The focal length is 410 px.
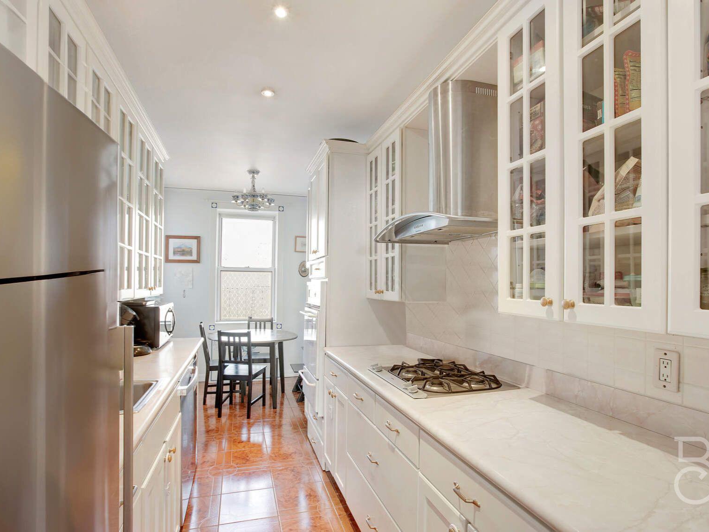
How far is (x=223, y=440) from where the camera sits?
3.67m

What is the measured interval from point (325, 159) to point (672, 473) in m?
2.81

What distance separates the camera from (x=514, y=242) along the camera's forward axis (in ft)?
4.90

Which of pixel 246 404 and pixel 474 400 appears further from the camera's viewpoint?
pixel 246 404

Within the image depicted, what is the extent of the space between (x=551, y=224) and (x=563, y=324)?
1.81 feet

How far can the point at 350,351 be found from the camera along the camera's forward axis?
2.95 m

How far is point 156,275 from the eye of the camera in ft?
12.0

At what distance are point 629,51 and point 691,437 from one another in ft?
3.57

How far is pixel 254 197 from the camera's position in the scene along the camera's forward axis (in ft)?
15.5

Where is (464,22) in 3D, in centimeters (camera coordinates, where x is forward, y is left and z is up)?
(200, -54, 118)

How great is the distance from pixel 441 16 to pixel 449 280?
144 centimetres

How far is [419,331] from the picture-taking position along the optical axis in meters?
3.00

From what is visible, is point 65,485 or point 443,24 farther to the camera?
point 443,24

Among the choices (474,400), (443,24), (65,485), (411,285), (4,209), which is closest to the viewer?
(4,209)

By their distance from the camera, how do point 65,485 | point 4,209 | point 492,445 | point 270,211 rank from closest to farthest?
point 4,209, point 65,485, point 492,445, point 270,211

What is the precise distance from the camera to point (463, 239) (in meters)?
2.36

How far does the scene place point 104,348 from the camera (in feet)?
2.09

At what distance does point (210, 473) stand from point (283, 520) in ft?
2.92

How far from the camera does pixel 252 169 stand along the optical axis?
15.2 ft

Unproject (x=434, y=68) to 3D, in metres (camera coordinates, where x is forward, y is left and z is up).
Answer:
(2.44, -0.47, 1.17)

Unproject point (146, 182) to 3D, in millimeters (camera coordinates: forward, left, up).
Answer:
(3176, 1591, 641)

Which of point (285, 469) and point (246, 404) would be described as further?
point (246, 404)

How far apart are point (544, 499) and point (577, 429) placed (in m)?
0.50
